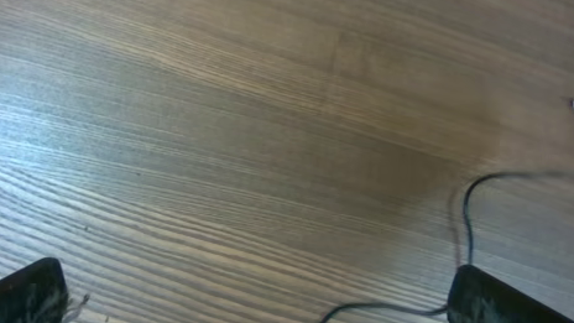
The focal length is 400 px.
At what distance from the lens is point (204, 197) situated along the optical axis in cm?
33.2

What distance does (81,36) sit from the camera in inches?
13.28

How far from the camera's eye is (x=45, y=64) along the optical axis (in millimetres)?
324

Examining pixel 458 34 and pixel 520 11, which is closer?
pixel 458 34

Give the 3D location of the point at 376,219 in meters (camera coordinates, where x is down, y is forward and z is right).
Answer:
(0.051, 0.367, 0.079)

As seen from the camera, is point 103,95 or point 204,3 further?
point 204,3

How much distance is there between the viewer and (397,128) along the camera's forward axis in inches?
15.59

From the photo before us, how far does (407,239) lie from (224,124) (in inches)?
7.61

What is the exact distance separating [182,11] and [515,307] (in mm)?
364

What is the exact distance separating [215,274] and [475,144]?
284 millimetres

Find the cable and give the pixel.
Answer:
(466, 214)

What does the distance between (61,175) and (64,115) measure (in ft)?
0.164

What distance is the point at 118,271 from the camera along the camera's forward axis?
0.992 ft

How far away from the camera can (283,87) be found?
1.231 feet

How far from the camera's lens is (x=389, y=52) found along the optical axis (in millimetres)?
415

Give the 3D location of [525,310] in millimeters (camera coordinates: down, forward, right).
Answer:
(26, 75, 42)

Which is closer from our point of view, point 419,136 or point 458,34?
point 419,136

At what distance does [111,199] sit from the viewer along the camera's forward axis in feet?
1.027
